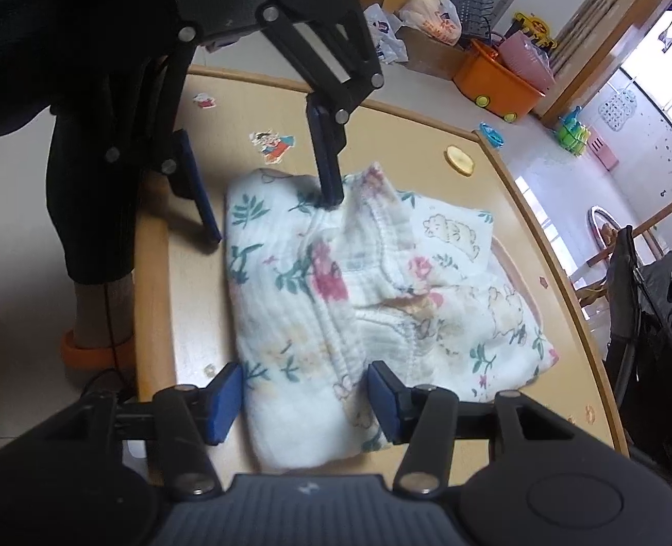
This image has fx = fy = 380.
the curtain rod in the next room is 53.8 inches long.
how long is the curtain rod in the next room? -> it's 53.8 inches long.
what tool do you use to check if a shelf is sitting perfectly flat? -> a spirit level
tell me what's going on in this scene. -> a black gripper with blue-tipped fingers is over a wood-edged table, where a folded white cloth with a floral print is lying. another similar gripper reaches in from the upper left. behind the table there's a pale shiny floor with household stuff scattered around.
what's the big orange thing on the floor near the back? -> a plastic tub
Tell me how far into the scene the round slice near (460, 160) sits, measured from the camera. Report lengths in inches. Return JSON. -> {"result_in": 14.8}
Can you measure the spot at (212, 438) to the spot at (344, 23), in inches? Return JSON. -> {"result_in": 7.2}
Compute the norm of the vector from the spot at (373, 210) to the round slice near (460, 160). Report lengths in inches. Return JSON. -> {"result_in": 9.3}
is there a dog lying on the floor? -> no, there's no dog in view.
